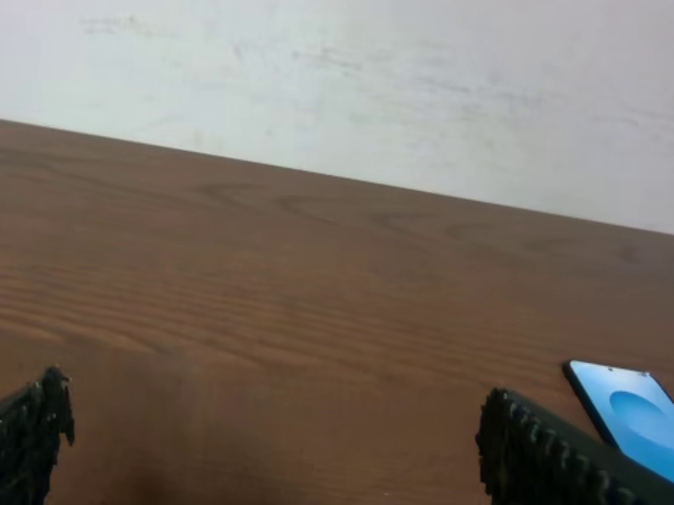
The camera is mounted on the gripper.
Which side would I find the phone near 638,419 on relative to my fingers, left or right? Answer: Should be right.
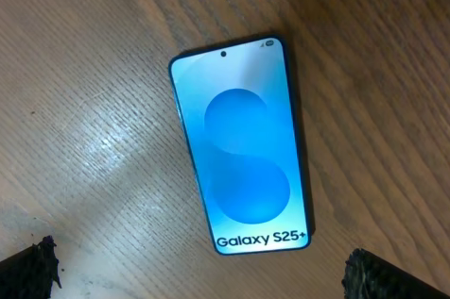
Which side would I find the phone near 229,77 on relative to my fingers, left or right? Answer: Should be right.
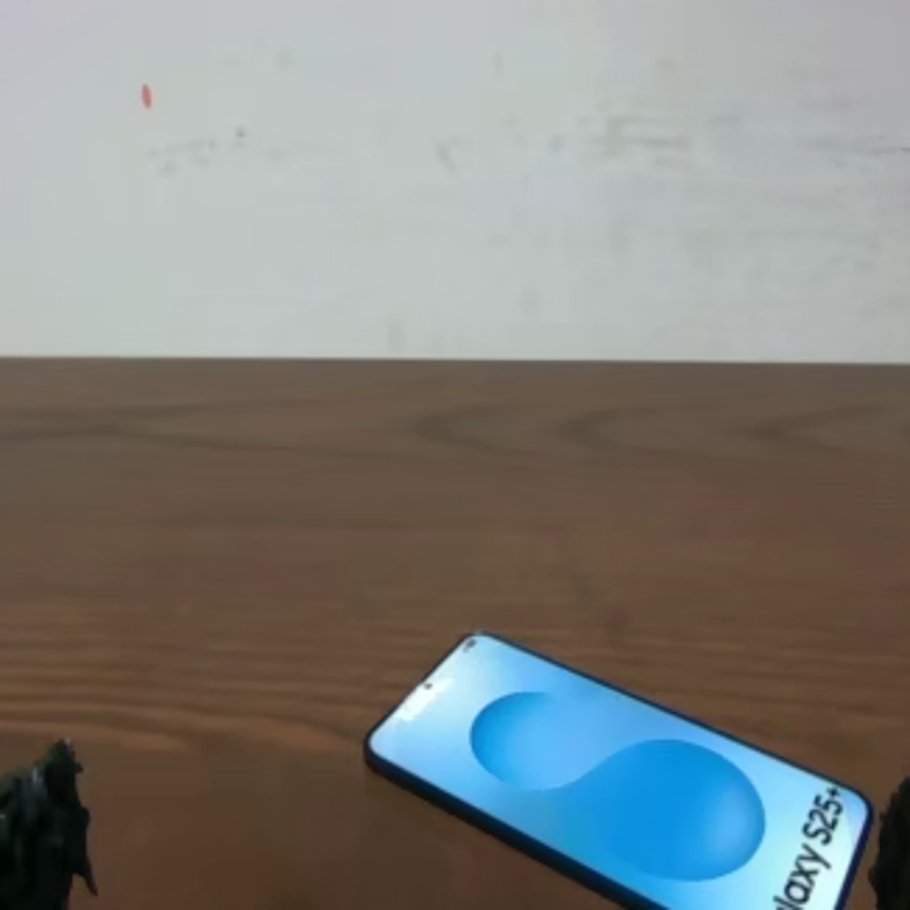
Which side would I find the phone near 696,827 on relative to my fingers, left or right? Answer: Should be right.
